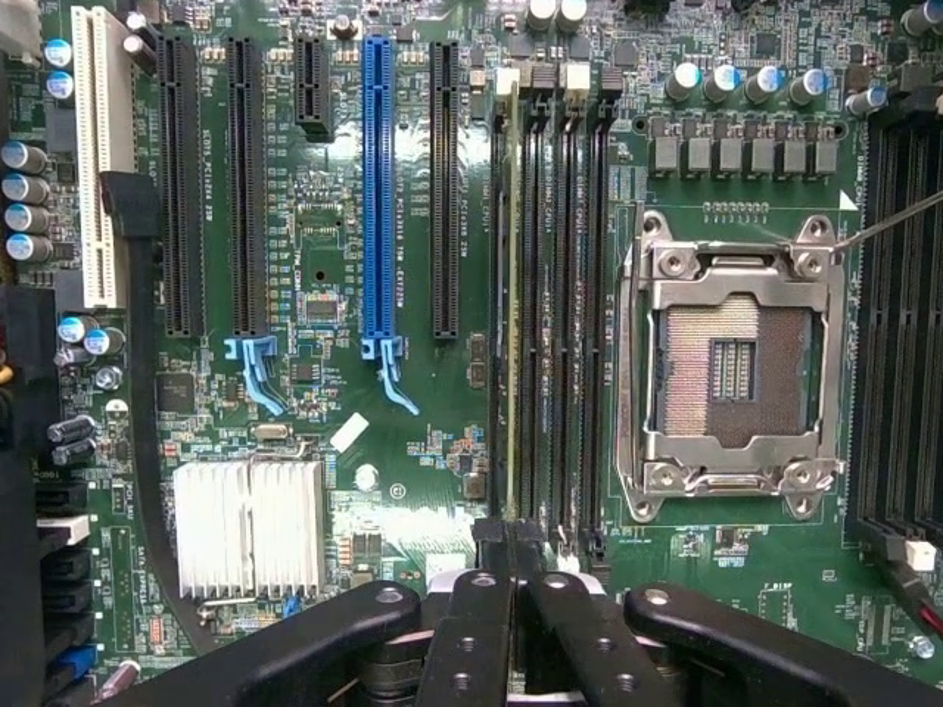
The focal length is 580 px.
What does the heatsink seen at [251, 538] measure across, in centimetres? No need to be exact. 4 cm
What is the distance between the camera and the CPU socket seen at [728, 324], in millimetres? 190 mm
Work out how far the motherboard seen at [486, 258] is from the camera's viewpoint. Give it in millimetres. 188 mm
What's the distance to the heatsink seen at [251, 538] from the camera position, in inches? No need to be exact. 7 in
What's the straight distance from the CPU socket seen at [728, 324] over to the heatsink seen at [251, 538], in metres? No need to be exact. 0.17 m
